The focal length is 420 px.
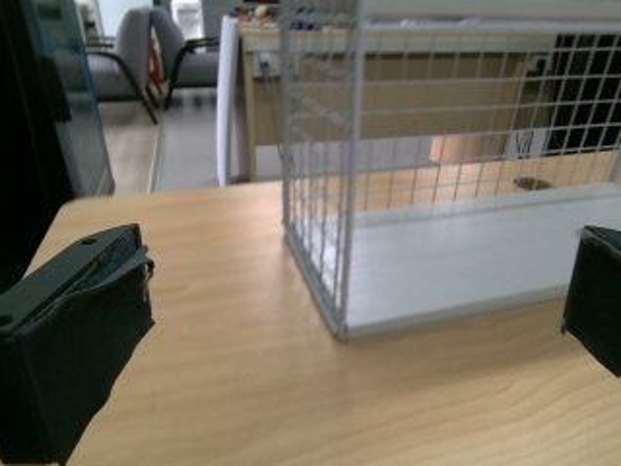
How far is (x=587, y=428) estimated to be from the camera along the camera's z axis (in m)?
0.230

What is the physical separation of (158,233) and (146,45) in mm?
3161

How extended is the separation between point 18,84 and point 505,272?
120.0 cm

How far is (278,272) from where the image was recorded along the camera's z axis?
1.162 ft

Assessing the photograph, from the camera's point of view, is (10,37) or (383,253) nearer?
(383,253)

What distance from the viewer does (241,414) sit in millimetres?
235

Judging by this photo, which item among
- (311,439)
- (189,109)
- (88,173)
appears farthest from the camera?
(189,109)

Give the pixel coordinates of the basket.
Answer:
[319, 175]

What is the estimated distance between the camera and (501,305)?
314mm

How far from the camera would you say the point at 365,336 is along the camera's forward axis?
288mm

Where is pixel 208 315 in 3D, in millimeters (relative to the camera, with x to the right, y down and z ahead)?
(-74, 60, 307)

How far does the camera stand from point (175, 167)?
2402 mm

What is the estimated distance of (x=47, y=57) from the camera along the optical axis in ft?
3.960

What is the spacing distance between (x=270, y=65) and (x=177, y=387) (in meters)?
1.476

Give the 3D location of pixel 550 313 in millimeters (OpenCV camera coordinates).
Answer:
(180, 61, 314)

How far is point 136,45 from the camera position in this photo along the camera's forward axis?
300.9 cm

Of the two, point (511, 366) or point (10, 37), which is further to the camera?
point (10, 37)

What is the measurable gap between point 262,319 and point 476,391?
147mm
